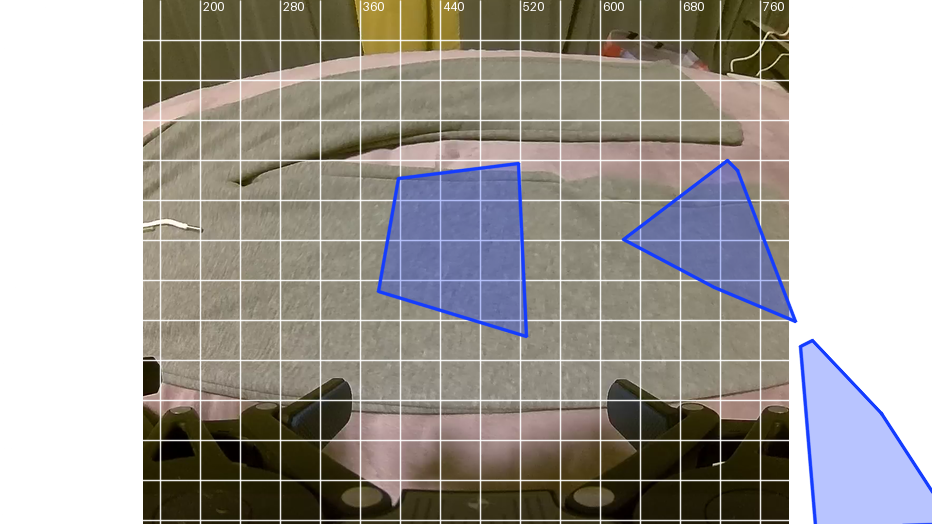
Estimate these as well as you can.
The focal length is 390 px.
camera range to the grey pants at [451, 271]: 245 mm
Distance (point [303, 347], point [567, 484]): 168 mm
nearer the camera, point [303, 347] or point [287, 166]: point [303, 347]
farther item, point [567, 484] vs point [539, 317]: point [539, 317]
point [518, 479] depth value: 174 mm
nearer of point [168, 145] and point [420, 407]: point [420, 407]
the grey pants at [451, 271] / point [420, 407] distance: 87 mm
